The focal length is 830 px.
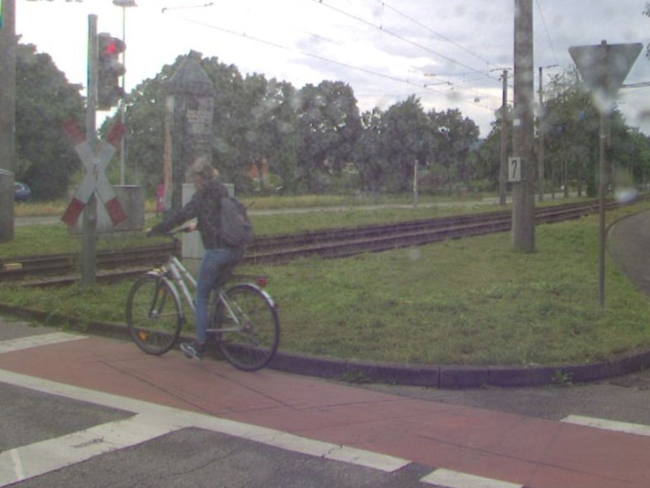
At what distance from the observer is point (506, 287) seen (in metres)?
11.2

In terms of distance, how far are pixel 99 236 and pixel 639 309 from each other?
48.6ft

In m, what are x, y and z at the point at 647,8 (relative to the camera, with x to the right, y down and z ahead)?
(10.51, -7.34, 25.91)

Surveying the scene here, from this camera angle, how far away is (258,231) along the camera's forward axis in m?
7.08

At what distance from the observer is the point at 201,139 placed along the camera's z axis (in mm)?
26148

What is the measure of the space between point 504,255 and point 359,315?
27.5 ft

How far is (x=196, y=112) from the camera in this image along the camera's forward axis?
25980 millimetres

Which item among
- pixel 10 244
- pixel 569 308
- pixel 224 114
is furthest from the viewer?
pixel 224 114

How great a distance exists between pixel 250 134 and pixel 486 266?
200 feet

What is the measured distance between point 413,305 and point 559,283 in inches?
111

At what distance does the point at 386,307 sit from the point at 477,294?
146cm

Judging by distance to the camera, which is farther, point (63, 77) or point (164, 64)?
point (164, 64)

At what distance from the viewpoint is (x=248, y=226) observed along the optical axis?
703 centimetres

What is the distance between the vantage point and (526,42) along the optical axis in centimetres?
1739

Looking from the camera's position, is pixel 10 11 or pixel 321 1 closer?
pixel 321 1

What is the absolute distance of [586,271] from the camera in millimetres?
13546

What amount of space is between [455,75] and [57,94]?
38.1 m

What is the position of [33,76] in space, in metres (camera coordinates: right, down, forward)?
(-20.31, -11.35, 59.29)

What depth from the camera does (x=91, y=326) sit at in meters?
8.90

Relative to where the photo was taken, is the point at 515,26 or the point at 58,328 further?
the point at 515,26

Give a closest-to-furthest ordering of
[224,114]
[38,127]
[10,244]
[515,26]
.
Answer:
[515,26], [10,244], [38,127], [224,114]

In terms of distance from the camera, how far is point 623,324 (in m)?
8.38

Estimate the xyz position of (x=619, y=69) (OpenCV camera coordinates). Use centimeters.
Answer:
(330, -187, 894)
